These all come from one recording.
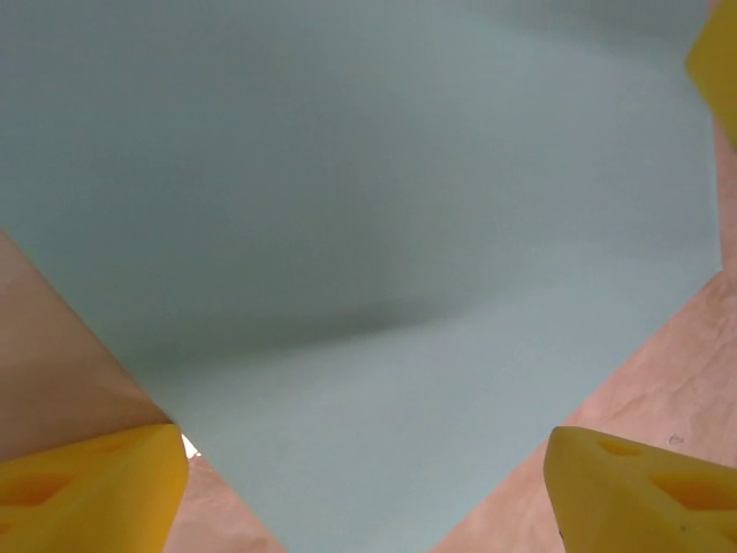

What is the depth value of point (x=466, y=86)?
4.1 inches
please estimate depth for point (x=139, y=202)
3.1 inches
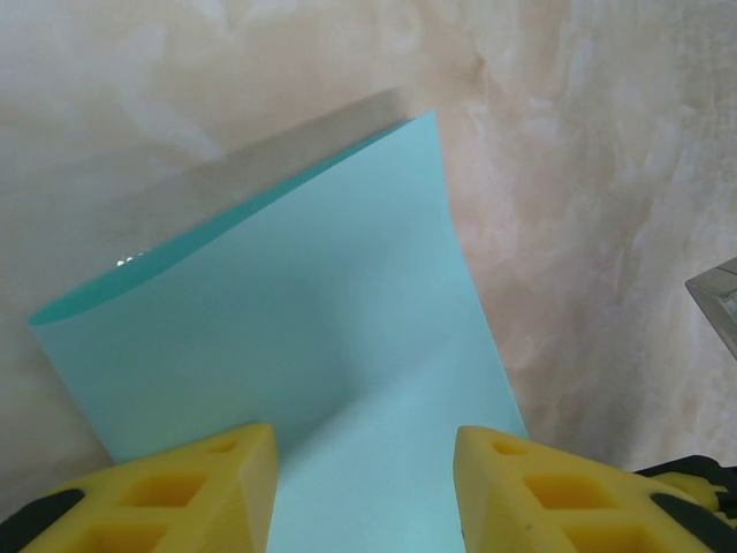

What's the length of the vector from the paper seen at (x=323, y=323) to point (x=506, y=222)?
2.8 inches
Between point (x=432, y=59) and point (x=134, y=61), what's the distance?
2.9 inches
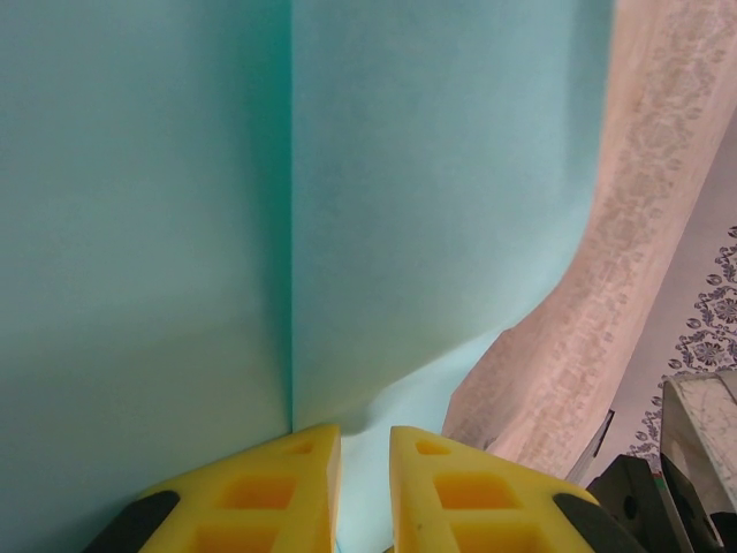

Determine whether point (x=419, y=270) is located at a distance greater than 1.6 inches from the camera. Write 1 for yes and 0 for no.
1
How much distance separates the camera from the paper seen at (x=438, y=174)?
3.6 inches
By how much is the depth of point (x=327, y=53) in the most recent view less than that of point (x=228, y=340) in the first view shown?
1.1 inches
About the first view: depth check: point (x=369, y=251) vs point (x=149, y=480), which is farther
point (x=369, y=251)
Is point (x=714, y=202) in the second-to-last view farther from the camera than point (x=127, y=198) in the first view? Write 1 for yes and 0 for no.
1
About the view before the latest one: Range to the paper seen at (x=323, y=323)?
4.0 inches
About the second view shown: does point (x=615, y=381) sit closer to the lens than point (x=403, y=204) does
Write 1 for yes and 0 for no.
0
